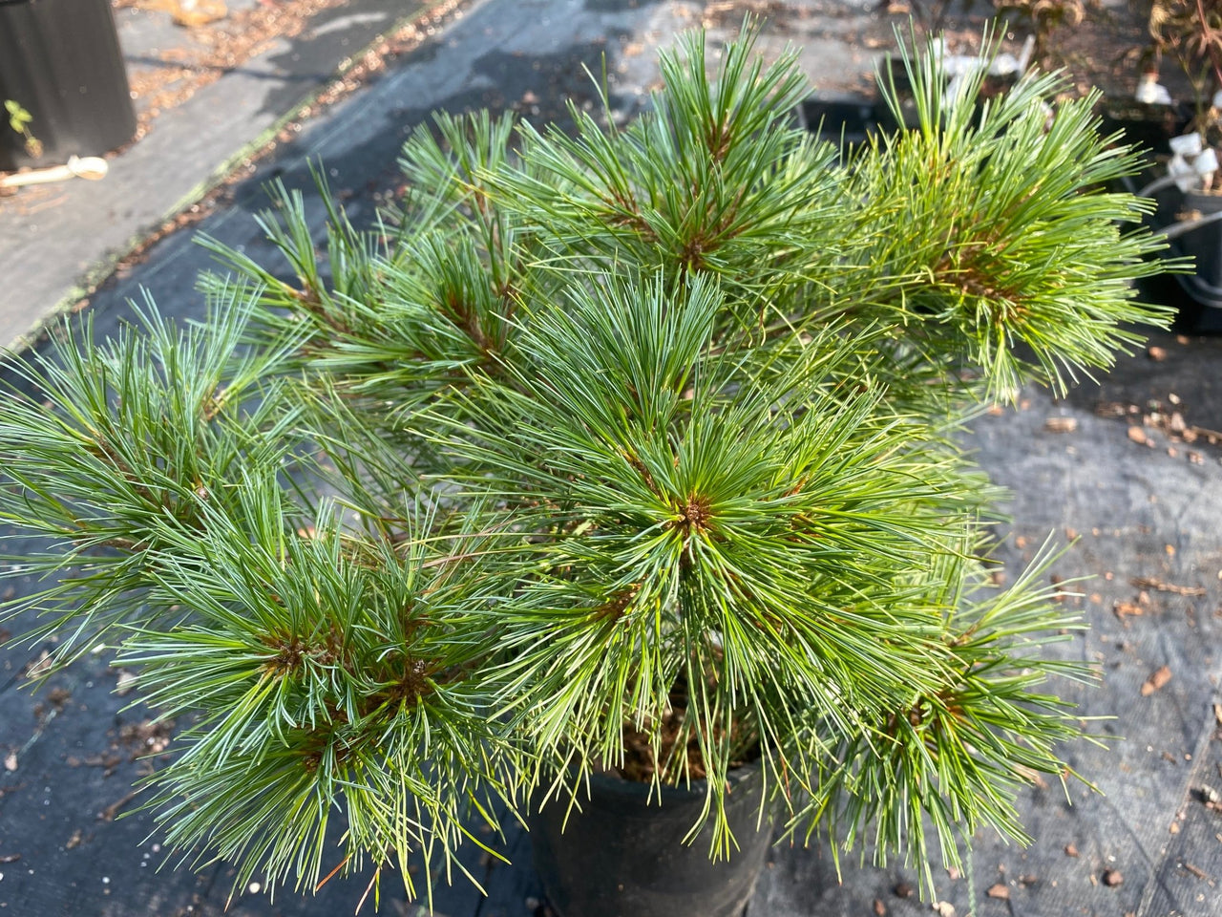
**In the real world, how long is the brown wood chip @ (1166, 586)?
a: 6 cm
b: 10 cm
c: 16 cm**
a

